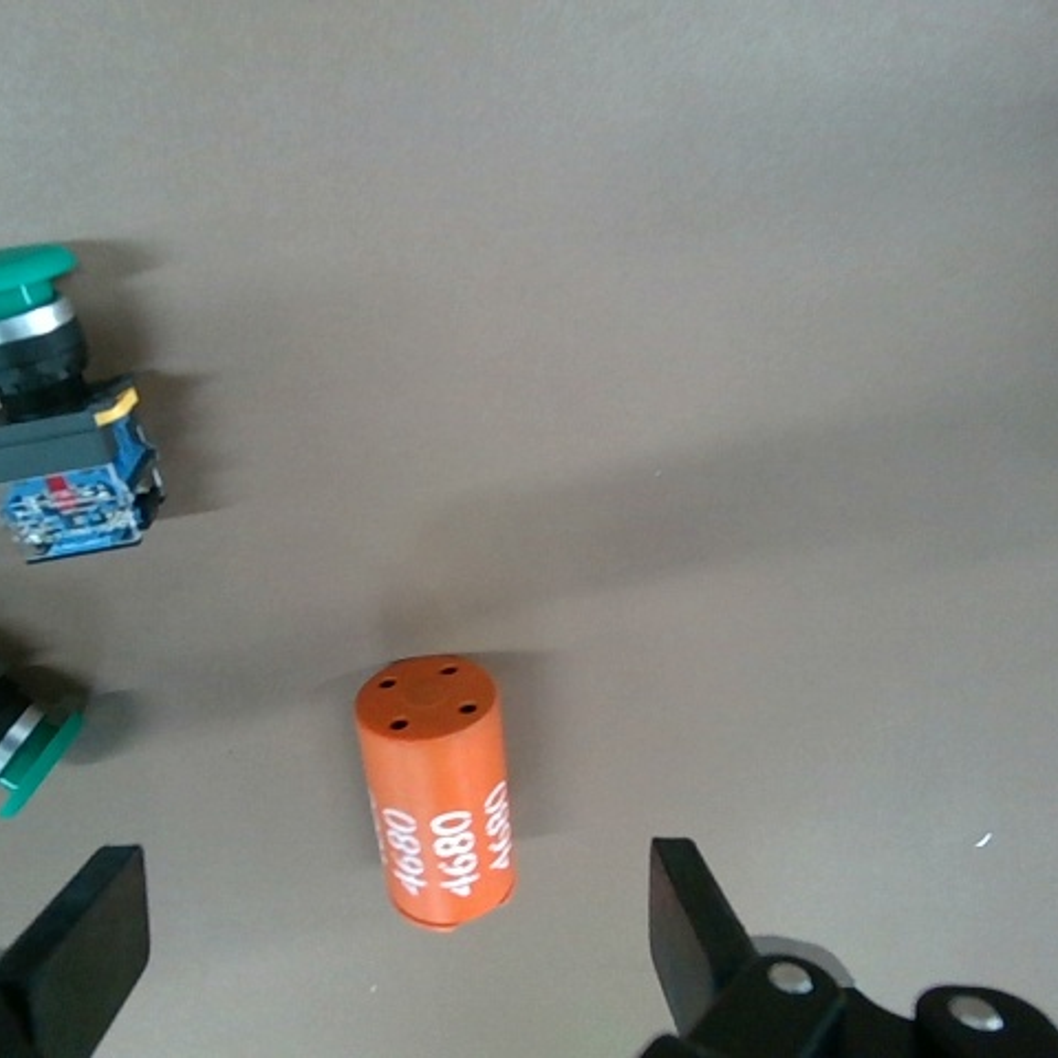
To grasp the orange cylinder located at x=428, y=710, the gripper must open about 4.2 cm.
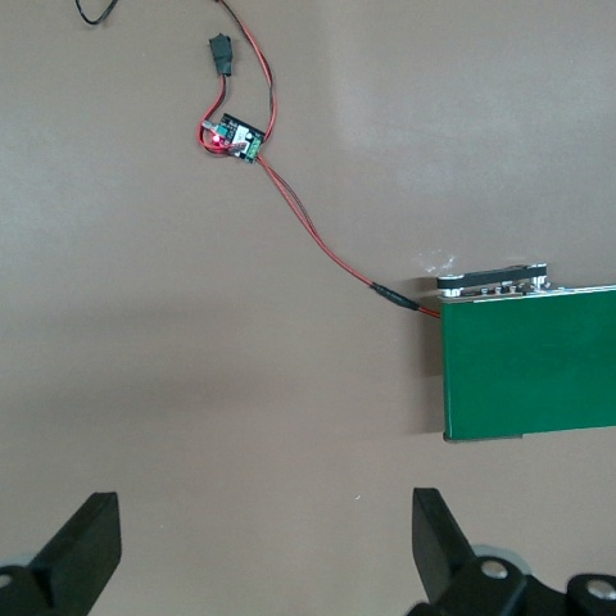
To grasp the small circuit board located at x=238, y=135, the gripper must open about 3.5 cm.
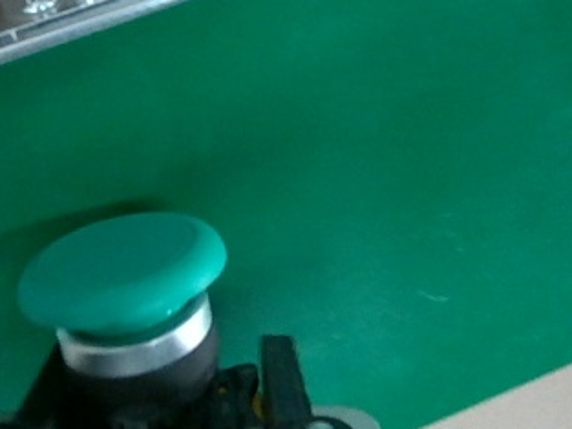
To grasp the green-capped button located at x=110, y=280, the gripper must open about 4.1 cm.
